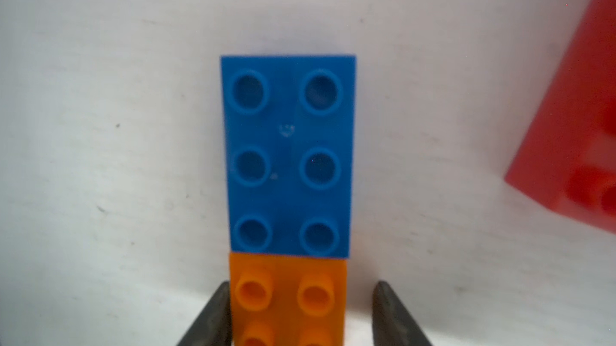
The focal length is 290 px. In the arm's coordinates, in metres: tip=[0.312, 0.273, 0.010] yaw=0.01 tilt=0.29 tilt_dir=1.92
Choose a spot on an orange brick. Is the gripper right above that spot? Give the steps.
Orange brick: pixel (287, 319)
Where the gripper would land: (300, 298)
Gap right in the image ≈ -0.002 m
Gap up in the image ≈ 0.008 m, ignoring height (the point only appears below the landing spot because of the viewpoint)
Image right, in the arm's axes = (cos(yaw), sin(yaw)) = (cos(0.01), sin(0.01)) = (1.000, 0.010)
Image up, in the arm's axes = (-sin(yaw), cos(yaw)) = (-0.010, 1.000)
Move = gap right · image right + gap up · image up = -0.002 · (1.000, 0.010) + 0.008 · (-0.010, 1.000) = (-0.002, 0.008) m
Target = tip + move = (0.312, 0.273) + (-0.002, 0.008) = (0.310, 0.281) m
Distance to move = √((-0.002)² + 0.008²) = 0.008 m
Lined up (within 0.02 m)? 0.008 < 0.02, so yes
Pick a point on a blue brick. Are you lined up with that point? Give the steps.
Blue brick: pixel (287, 154)
Where the gripper would land: (300, 298)
Gap right in the image ≈ -0.001 m
Gap up in the image ≈ 0.050 m
Image right, in the arm's axes = (cos(yaw), sin(yaw)) = (cos(0.01), sin(0.01)) = (1.000, 0.010)
Image up, in the arm's axes = (-sin(yaw), cos(yaw)) = (-0.010, 1.000)
Move = gap right · image right + gap up · image up = -0.001 · (1.000, 0.010) + 0.050 · (-0.010, 1.000) = (-0.002, 0.050) m
Target = tip + move = (0.312, 0.273) + (-0.002, 0.050) = (0.310, 0.323) m
Distance to move = √((-0.002)² + 0.050²) = 0.050 m
Lined up (within 0.02 m)? 0.050 ≥ 0.02, so no
